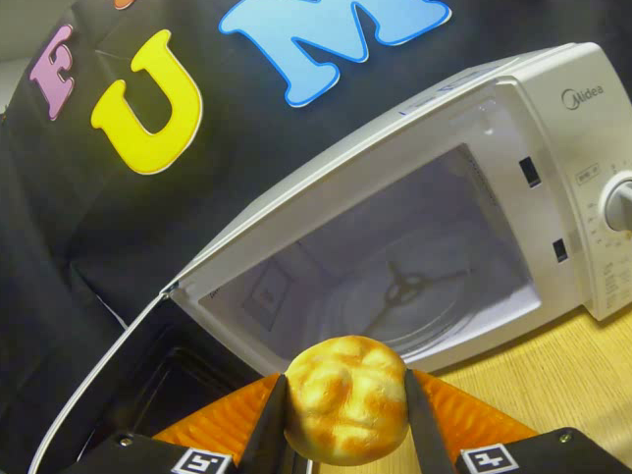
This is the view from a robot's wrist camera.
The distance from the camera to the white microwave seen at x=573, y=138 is 12.6 cm.
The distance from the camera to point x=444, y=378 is 25.6 cm.
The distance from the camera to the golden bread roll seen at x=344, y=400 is 12.1 cm.
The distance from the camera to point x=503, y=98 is 14.1 cm.
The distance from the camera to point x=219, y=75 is 54.0 cm.
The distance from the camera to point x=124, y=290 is 80.9 cm.
